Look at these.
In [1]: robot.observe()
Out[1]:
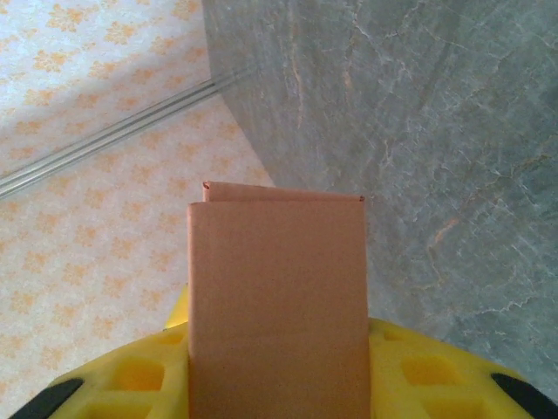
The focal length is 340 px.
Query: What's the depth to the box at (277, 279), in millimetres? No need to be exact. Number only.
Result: 74
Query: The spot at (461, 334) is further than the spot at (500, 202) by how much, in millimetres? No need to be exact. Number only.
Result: 155
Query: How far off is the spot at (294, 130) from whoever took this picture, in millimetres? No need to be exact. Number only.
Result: 547
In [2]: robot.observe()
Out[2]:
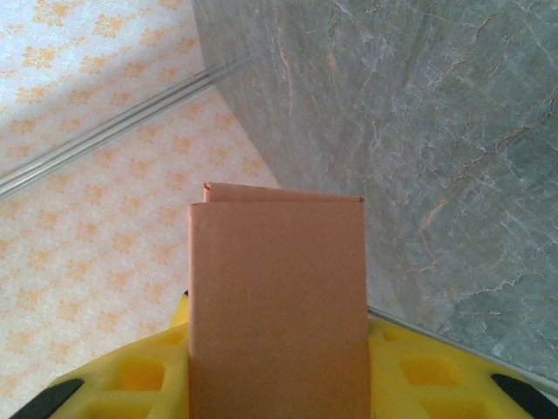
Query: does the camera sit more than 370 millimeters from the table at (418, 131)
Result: No.
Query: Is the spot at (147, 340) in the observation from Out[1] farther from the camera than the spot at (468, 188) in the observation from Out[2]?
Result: No.
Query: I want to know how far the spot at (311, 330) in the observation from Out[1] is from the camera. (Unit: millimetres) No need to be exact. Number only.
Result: 74
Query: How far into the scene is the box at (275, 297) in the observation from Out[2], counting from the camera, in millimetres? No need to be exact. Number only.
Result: 74
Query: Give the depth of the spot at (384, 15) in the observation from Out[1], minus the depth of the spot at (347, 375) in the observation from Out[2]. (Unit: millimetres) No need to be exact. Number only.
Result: 177
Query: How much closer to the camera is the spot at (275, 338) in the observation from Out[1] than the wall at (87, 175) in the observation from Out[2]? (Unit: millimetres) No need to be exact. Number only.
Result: 769
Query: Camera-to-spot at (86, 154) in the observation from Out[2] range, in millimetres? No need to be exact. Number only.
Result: 847
